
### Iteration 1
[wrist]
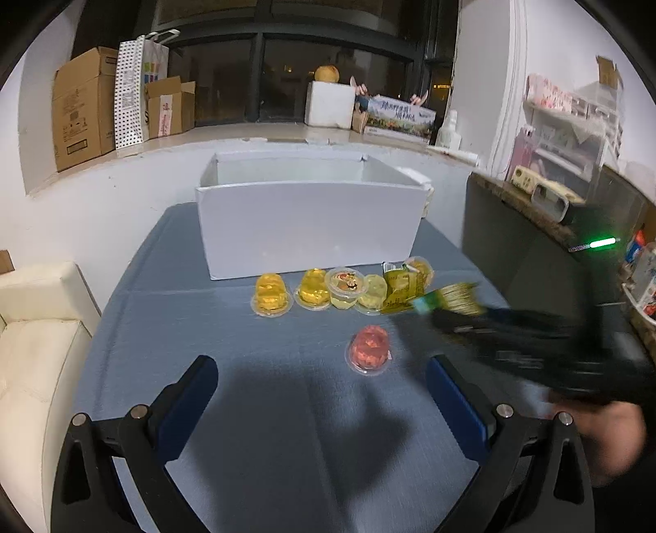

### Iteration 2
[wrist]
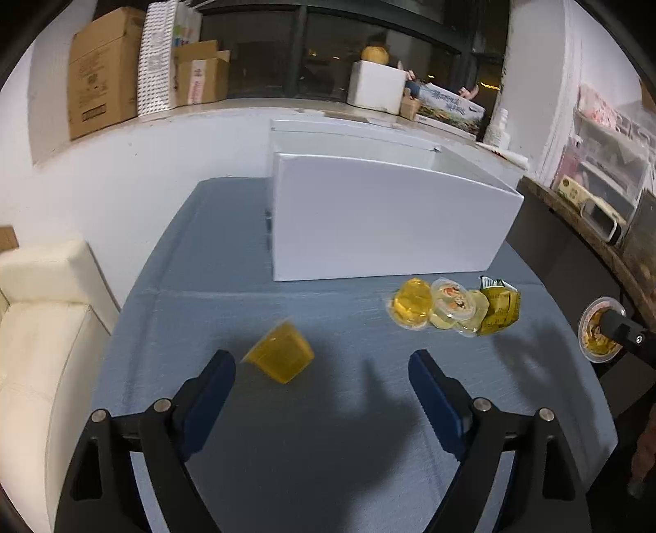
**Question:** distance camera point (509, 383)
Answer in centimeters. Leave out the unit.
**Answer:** 17.6

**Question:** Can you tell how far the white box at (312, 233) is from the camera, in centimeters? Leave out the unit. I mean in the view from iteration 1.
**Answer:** 29.3

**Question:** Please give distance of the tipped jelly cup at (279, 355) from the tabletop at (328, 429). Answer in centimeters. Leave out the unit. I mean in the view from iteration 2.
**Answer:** 5.9

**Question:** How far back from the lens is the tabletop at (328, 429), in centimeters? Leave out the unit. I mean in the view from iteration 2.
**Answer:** 14.4

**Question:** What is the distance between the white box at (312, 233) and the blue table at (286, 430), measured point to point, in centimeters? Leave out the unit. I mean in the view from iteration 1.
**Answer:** 21.2

